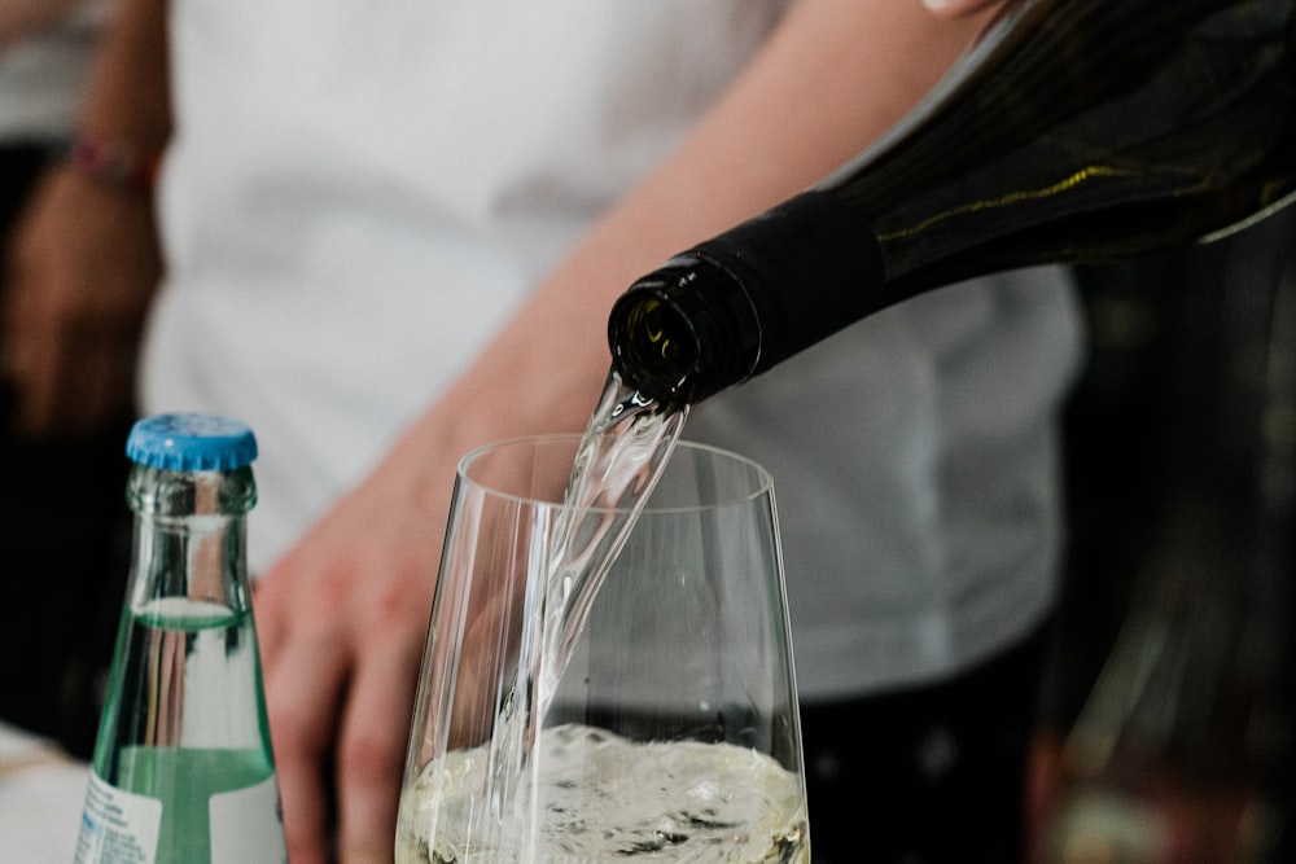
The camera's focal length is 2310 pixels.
> In this picture, how far from the camera is the glass rim? I need it in centimeters. Number only.
55.1
> Compute the depth of the bottle neck at (748, 298) in camera coordinates. I need it in centimeters. Number only.
50.3
> Compute the depth of the blue bottle cap in camera coordinates. I need it in centimeters. Number only.
53.1
> what is distance of the spot at (478, 582) to the camera
I need it in centimeters. Number only.
51.5
> Farther one, the spot at (481, 535) or the spot at (570, 104)?
spot at (570, 104)
> Please give distance of the blue bottle cap at (191, 443) from the bottle neck at (748, 298). I need it in centimeters. Number only.
13.4
